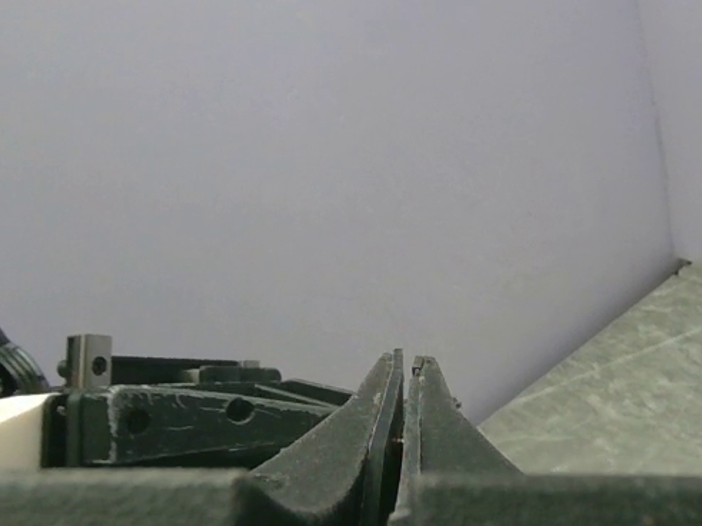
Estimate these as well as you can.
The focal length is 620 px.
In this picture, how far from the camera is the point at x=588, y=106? About 75.3 cm.
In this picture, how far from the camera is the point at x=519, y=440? About 71.7 cm.
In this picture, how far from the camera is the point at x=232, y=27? About 57.3 cm.
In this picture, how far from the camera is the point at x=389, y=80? About 64.2 cm.
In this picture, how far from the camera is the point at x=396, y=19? About 62.9 cm.
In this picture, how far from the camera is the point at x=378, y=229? About 67.8 cm.
